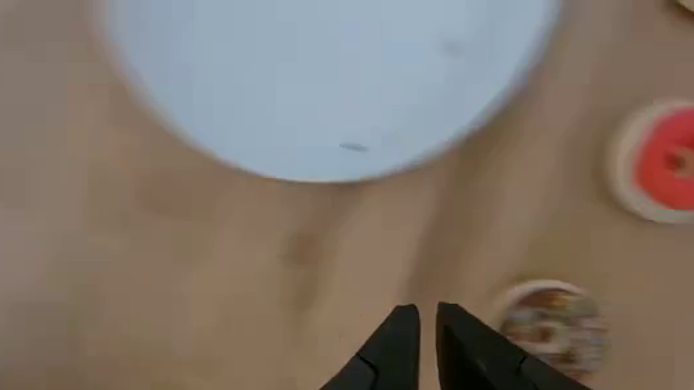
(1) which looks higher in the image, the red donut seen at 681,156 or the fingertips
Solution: The red donut seen at 681,156.
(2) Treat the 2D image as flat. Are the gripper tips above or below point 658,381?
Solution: Above.
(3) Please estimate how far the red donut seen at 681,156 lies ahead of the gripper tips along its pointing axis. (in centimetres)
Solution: 6.8 cm.
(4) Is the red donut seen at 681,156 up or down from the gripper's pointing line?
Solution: Up.
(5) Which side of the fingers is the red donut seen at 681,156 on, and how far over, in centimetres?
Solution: Right: 10.5 cm.
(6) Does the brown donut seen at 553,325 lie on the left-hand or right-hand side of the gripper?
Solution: Right.
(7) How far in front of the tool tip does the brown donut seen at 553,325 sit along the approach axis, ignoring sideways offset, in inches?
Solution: 2.4 in.
